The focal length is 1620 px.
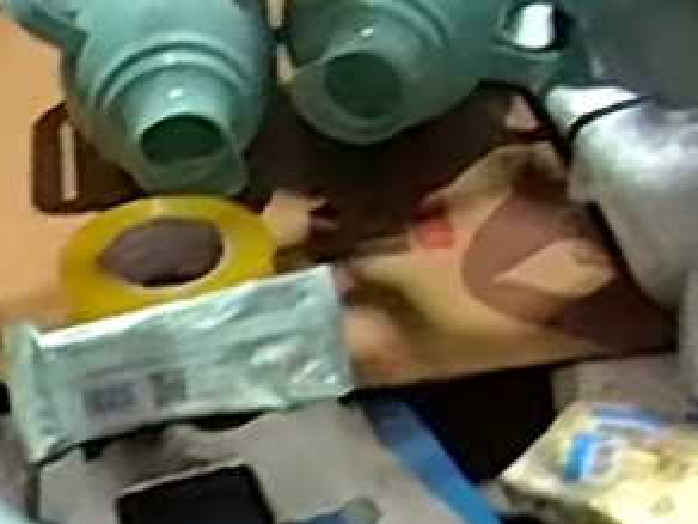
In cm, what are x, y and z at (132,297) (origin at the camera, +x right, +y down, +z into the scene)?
(-12.7, 2.1, 94.9)

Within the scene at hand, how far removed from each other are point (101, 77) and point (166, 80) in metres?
0.043

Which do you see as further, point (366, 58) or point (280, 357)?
point (366, 58)

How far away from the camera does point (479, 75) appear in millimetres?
1121

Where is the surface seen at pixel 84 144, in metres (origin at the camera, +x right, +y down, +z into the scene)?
(-0.185, -0.082, 1.124)

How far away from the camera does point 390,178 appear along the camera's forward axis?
3.979 feet

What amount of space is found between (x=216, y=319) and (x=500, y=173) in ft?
0.894

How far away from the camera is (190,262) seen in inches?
39.48

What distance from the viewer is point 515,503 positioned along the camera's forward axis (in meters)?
0.835

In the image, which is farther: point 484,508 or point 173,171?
point 173,171

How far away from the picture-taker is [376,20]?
3.474 feet

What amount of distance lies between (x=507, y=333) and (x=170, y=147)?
252mm

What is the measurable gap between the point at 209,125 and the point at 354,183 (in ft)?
0.716

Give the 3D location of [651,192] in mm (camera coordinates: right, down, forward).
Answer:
(180, -42, 984)

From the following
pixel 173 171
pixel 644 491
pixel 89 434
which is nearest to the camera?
pixel 644 491

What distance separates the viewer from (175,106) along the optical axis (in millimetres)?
1032

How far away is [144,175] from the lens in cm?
104.9

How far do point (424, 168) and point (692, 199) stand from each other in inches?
10.85

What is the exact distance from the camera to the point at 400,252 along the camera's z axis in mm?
1041

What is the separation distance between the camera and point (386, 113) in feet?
3.510

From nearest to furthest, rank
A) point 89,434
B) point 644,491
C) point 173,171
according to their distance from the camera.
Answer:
point 644,491
point 89,434
point 173,171

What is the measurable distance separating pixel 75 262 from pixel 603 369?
32.0 cm

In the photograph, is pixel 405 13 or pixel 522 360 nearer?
pixel 522 360
